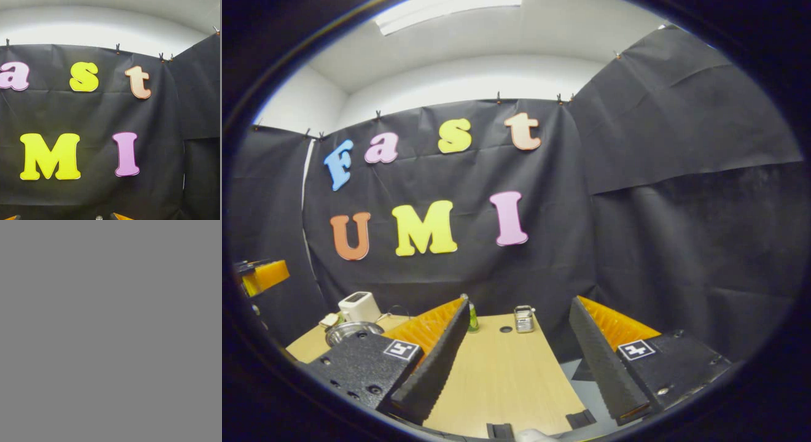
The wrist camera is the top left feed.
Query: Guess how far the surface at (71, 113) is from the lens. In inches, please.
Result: About 38.2 in.
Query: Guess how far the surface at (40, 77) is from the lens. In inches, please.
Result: About 38.3 in.
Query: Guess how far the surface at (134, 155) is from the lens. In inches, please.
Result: About 38.5 in.
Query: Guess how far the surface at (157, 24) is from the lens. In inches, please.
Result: About 55.4 in.
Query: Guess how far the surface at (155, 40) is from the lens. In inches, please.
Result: About 59.0 in.
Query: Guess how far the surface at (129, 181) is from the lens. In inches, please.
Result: About 36.1 in.
